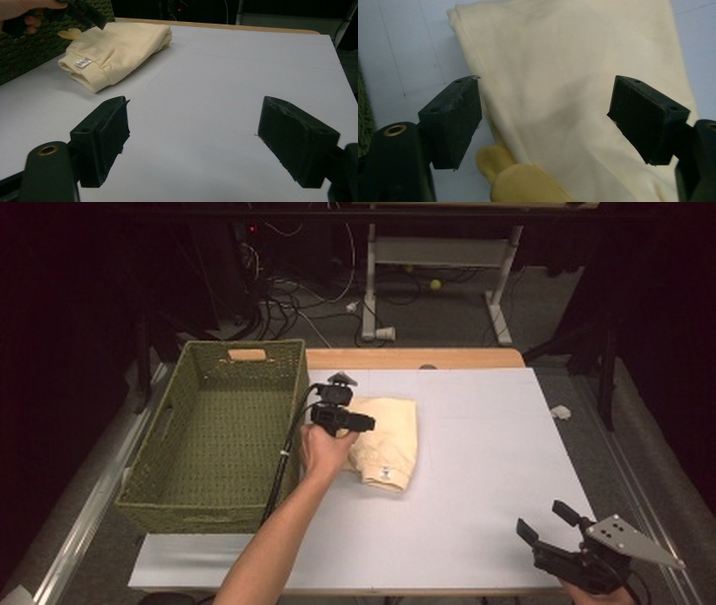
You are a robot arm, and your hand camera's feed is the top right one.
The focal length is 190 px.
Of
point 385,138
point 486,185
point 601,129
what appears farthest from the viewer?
point 601,129

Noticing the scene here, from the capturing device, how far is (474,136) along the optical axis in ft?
0.45

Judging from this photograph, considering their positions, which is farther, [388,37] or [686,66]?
[686,66]

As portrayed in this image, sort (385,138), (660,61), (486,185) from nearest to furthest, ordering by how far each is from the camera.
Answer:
(385,138), (486,185), (660,61)

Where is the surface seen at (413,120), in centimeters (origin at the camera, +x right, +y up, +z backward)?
(-9.1, -1.4, -13.6)

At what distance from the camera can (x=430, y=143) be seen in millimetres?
73

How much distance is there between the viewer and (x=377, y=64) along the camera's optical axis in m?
0.14

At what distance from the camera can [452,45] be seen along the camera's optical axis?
15.5 centimetres

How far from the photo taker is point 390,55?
0.14 meters

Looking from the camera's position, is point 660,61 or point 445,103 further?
point 660,61

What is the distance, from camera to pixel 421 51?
5.89 inches

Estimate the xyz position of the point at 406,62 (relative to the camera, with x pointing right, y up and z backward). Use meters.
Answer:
(-0.103, 0.030, -0.145)

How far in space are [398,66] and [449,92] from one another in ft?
0.29

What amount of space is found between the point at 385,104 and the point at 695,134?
7.18 inches

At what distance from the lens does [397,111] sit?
0.14 meters

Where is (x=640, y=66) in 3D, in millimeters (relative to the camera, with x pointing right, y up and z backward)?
(101, 33, -183)

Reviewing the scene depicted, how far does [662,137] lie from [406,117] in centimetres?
15.8

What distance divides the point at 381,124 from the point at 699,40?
31.0 cm

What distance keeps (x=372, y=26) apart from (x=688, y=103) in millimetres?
288

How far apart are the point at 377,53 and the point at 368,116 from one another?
5.2 cm

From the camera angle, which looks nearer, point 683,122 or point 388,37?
point 683,122

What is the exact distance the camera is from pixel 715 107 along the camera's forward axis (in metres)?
0.18

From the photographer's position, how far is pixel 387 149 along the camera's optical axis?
0.06 m
